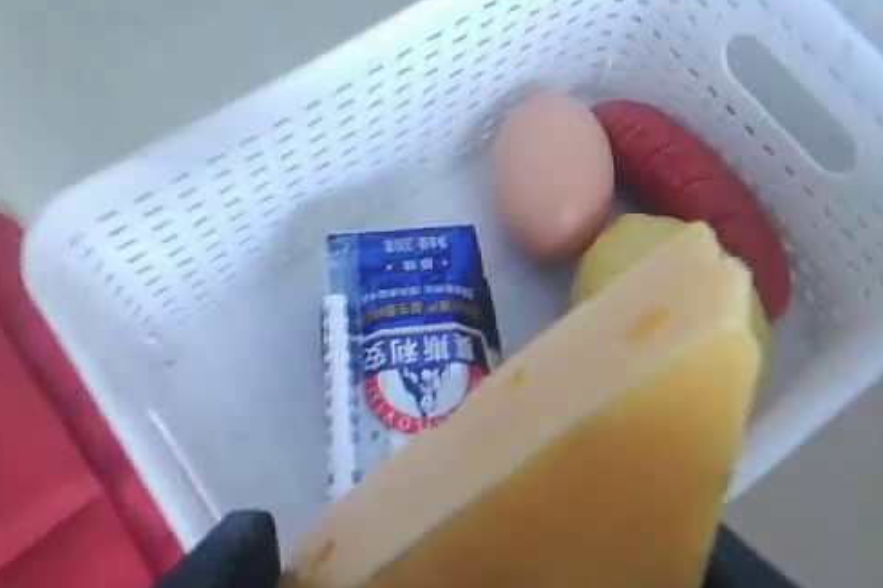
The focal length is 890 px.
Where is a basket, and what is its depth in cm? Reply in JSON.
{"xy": [176, 266], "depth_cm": 25.7}
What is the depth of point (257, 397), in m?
0.29
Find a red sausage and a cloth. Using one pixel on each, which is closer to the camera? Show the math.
Red sausage: pixel (666, 167), depth ≈ 29.9 cm
Cloth: pixel (20, 531), depth ≈ 25.7 cm
Comparison: 25.7 < 29.9
Answer: cloth
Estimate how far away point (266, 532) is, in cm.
11.3
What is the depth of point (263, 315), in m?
0.29
